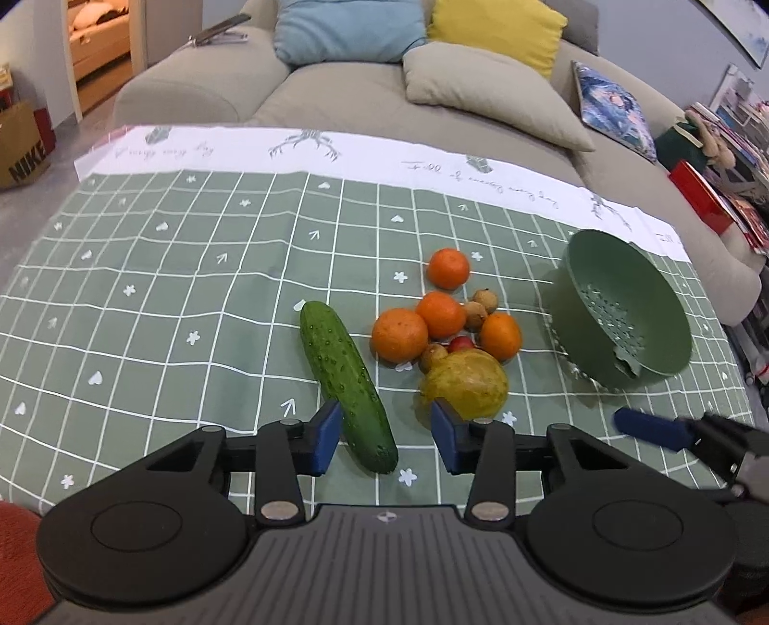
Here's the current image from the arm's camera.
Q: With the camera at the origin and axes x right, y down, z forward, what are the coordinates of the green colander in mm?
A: [303, 4, 395]
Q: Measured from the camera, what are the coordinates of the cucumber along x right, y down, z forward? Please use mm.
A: [-38, 28, 260]
